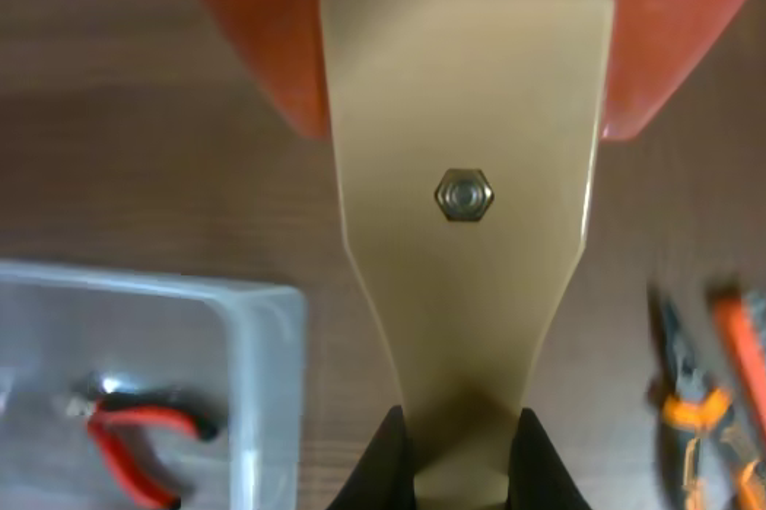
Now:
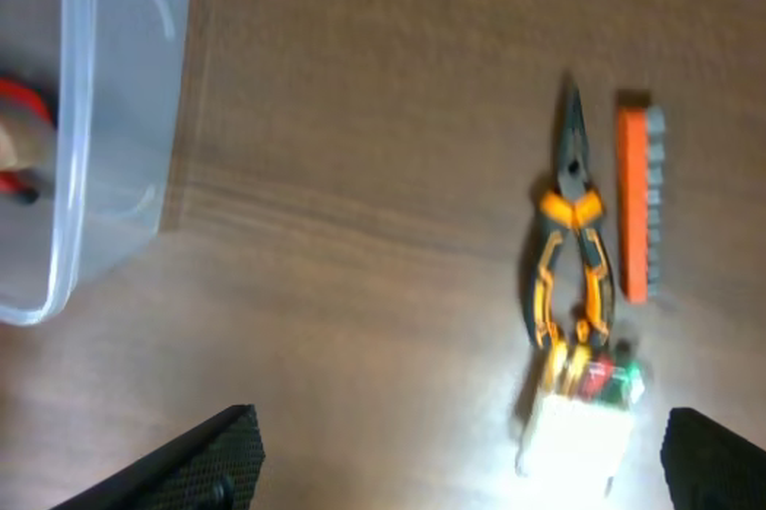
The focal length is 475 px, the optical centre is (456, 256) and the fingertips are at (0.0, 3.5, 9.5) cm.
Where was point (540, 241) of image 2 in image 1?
[676, 452]
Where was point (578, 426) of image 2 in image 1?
out of view
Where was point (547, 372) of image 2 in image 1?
out of view
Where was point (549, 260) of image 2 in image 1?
[691, 470]
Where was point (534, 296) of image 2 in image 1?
[686, 506]
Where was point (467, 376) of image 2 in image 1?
out of view
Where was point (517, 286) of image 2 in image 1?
[662, 496]
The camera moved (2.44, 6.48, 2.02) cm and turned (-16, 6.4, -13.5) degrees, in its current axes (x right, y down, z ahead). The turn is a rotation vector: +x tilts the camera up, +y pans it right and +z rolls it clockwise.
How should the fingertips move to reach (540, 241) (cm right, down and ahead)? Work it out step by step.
Match in image 1: (676, 452)
Lens distortion: small
With the camera's turn undone = (676, 452) rotated by (16, -6.4, 13.5) degrees = (570, 340)
Shift in y = 340 - 241 = 99 px
Pixels from centre = 340 - 256 = 84 px
Depth = (focal length * move down - pixels from centre * move ahead) / shift = (475 * 6.48 - 84 * 2.02) / 99 = (3078 - 169.68) / 99 = 2908.32 / 99 = 29.4 cm
Right of the camera = (x - centre x) * depth / focal length = (540 - 456) * 29.4 / 475 = 5.2 cm
Down from the camera = (y - centre y) * depth / focal length = (241 - 256) * 29.4 / 475 = -0.9 cm
From the fingertips = (right, down, depth) - fingertips = (5.2, -0.9, 29.4) - (0.0, 3.5, 9.5) = (5.2, -4.4, 19.9) cm
Would the fingertips close on that exact spot? no
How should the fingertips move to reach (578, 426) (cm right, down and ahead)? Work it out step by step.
Match in image 1: out of view, so can't triangulate
Estimated depth ~ 32.6 cm
Right of the camera = (x - centre x) * depth / focal length = (578 - 456) * 32.6 / 475 = 8.4 cm
Down from the camera = (y - centre y) * depth / focal length = (426 - 256) * 32.6 / 475 = 11.7 cm
From the fingertips = (right, down, depth) - fingertips = (8.4, 11.7, 32.6) - (0.0, 3.5, 9.5) = (8.4, 8.2, 23.1) cm
Would the fingertips close on that exact spot? no
